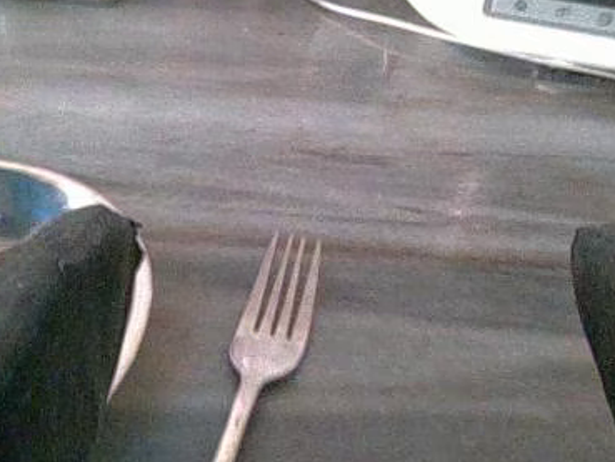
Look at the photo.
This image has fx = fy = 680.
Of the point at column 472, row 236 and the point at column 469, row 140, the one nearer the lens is the point at column 472, row 236.
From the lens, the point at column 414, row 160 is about 33 cm away.
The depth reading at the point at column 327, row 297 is 24 cm.
